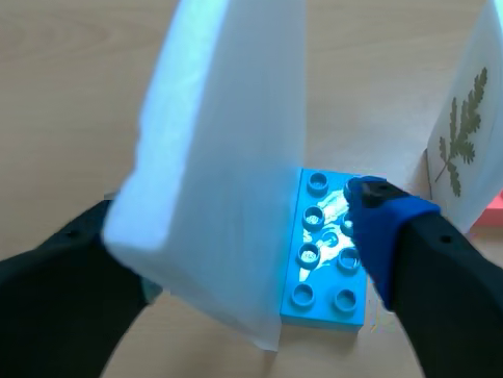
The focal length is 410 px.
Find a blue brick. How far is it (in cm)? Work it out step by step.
Pixel: (325, 276)
Edges: (320, 327), (339, 173)
Apparent span = √((339 - 320)² + (327 - 173)²) = 155 px
Actual span ≈ 6.7 cm
Depth = focal length × actual span / apparent span = 410 × 6.7 / 155 = 17.7 cm
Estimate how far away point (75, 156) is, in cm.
21.4
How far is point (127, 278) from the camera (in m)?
0.105
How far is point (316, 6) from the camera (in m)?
0.259
